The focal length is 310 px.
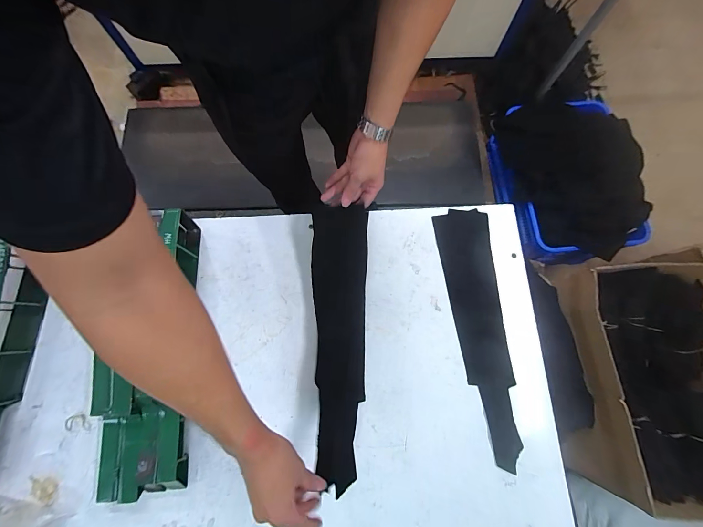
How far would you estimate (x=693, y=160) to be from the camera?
190.7 centimetres

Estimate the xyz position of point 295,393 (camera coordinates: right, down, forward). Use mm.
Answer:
(-104, 241, 573)

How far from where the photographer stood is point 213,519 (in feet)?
1.732

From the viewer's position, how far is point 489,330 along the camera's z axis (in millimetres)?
604

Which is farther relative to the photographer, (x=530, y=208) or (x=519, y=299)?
(x=530, y=208)

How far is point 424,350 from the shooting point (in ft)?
1.979

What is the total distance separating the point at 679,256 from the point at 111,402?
4.920ft

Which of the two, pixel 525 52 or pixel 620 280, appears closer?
pixel 620 280

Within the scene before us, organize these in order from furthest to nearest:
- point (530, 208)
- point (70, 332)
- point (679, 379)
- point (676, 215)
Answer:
point (676, 215), point (530, 208), point (679, 379), point (70, 332)

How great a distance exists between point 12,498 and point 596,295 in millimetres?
1328

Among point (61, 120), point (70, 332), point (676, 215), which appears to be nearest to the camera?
point (61, 120)

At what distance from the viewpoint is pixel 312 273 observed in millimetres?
636

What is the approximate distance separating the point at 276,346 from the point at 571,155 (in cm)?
135.1

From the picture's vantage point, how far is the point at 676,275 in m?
0.924

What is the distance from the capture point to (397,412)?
57.3 centimetres

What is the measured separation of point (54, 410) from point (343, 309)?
0.564m

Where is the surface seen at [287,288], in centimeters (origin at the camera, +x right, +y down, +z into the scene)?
(-13.1, 5.1, 63.2)

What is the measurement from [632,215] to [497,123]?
755mm

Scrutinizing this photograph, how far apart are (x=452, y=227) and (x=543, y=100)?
131.8cm

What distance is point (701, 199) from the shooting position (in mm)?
1708

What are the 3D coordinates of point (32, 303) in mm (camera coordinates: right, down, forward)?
(-663, 83, 646)

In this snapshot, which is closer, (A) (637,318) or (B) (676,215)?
(A) (637,318)

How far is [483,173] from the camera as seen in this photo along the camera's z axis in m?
1.392
